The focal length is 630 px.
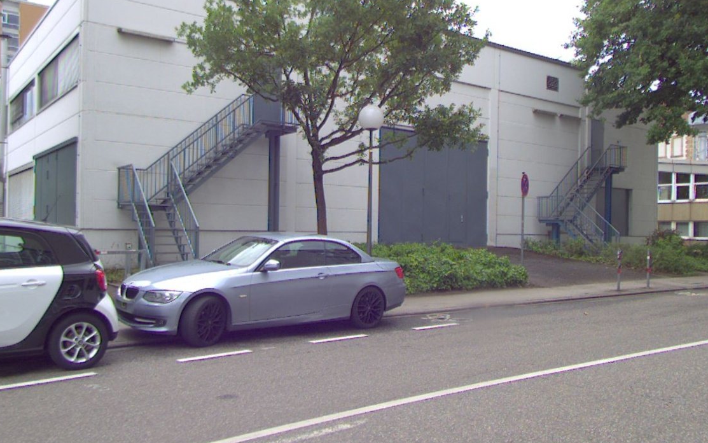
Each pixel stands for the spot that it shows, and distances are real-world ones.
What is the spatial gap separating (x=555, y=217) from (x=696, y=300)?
13.7 m

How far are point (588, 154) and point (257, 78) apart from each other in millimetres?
20333

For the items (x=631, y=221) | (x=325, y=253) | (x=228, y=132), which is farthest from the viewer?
(x=631, y=221)

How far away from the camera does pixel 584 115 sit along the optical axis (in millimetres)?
29829

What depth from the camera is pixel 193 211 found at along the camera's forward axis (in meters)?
18.0

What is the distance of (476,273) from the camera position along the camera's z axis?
49.7ft

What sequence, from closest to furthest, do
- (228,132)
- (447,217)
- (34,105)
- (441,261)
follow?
(441,261), (228,132), (34,105), (447,217)

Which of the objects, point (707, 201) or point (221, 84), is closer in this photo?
point (221, 84)

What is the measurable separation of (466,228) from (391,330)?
16.9 m

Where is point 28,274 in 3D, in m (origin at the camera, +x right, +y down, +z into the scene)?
(-3.30, 0.51, 6.19)

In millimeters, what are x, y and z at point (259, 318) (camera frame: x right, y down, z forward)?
(-1301, 1273, 8478)

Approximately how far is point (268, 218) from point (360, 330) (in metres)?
10.3

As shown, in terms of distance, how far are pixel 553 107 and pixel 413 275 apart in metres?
17.6

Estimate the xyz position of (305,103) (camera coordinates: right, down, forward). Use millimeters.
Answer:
(-1043, -2373, 13089)

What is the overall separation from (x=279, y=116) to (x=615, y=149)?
1997 centimetres

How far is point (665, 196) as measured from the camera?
1807 inches

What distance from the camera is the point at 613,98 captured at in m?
27.5

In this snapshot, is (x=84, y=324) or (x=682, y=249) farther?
(x=682, y=249)

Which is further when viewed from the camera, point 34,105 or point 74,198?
point 34,105

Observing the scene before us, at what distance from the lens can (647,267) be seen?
2053cm

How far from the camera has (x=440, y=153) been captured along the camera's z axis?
24.4 metres

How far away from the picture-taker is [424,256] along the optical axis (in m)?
14.6

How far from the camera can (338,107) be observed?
18346 millimetres
